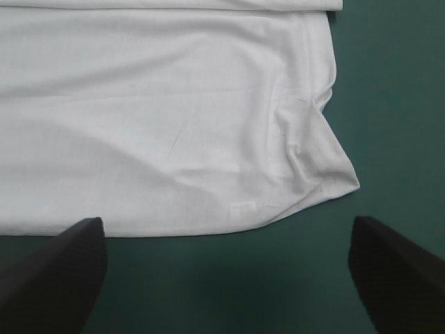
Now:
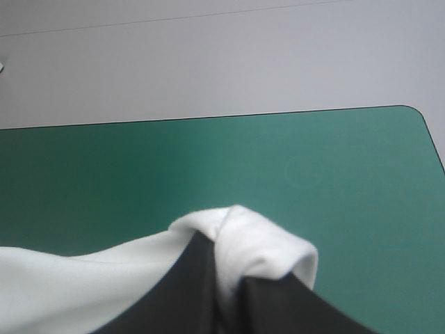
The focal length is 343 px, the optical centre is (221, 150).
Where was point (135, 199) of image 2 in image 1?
out of view
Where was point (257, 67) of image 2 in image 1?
out of view
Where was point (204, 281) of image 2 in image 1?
on the gripper
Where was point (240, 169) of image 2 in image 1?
out of view
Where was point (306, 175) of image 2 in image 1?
out of view
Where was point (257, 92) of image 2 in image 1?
out of view
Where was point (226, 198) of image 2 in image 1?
out of view
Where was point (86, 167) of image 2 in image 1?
out of view
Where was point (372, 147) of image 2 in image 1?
out of view
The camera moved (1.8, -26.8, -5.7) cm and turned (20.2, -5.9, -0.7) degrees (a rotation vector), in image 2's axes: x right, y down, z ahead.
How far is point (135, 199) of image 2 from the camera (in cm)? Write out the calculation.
In image 1: out of view, so can't triangulate
Estimated depth: about 55.6 cm
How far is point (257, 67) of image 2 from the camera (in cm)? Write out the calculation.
In image 1: out of view, so can't triangulate
Estimated depth: about 69.0 cm
